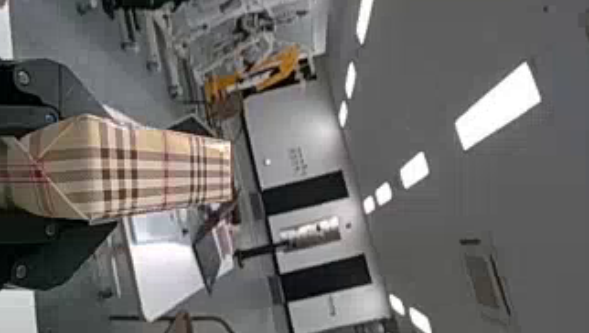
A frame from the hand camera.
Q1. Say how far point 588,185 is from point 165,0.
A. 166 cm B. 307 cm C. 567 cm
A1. B.

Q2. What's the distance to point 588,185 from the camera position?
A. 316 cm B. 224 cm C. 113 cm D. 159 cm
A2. B.

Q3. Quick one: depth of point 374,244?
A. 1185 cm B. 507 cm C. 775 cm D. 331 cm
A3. C.

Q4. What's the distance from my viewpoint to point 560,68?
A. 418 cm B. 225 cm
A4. B.

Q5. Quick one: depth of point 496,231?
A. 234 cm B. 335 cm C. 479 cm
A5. B.

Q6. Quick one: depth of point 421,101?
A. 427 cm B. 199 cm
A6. A.

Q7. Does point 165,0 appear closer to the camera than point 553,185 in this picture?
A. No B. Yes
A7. A.

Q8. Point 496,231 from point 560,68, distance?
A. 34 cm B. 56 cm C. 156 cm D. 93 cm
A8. C.

